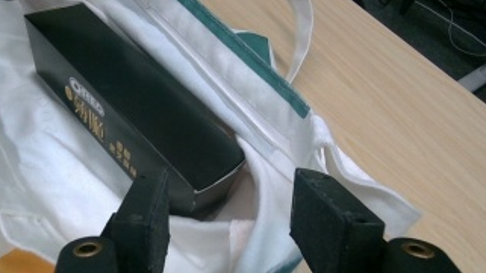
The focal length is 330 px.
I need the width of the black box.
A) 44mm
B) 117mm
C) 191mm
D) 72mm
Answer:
D
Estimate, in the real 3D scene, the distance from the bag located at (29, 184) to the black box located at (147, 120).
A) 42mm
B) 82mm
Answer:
B
